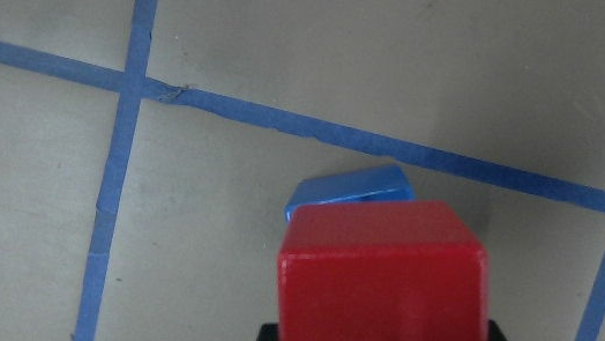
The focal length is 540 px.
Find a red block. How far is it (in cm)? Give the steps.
Pixel: (385, 321)
Opposite edges: (281, 317), (486, 317)
Span in pixels = 486 - 281 = 205 px
Actual span: about 4.9 cm
Distance from the camera = focal length * actual span / span in pixels = 540 * 4.9 / 205 = 12.9 cm
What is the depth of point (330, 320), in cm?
12.7
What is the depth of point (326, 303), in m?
0.127
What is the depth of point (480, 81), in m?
0.243
